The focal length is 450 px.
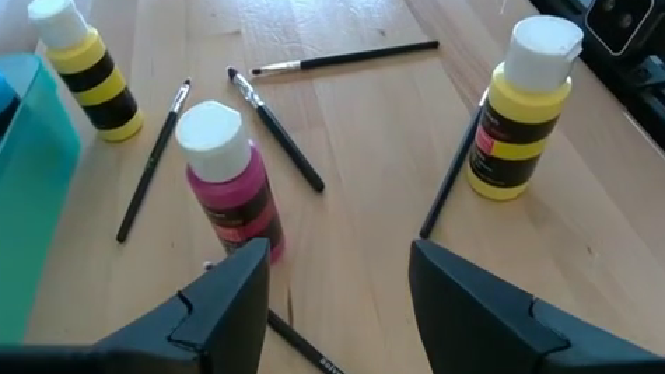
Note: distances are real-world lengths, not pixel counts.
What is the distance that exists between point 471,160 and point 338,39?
160mm

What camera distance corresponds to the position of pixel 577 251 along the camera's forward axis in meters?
0.24

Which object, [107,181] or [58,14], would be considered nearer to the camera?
[58,14]

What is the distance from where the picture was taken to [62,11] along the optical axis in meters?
0.24

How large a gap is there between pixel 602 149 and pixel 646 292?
0.09 meters

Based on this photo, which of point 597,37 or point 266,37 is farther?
point 266,37

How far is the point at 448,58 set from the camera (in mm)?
339

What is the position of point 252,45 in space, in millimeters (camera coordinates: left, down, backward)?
(66, -116, -365)

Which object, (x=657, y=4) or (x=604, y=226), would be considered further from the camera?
(x=657, y=4)

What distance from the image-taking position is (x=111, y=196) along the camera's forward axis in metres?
0.28

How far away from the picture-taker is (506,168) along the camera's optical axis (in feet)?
0.79

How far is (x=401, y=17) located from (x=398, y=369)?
0.28 m

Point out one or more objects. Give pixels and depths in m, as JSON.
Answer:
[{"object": "magenta bottle", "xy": [227, 182], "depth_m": 0.185}]

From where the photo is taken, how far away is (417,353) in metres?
0.22

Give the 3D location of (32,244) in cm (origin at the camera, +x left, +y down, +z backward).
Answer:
(16.9, 3.2, -24.2)

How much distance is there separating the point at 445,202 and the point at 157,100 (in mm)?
221

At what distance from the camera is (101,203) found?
279 millimetres

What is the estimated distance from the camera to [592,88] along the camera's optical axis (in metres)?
0.31
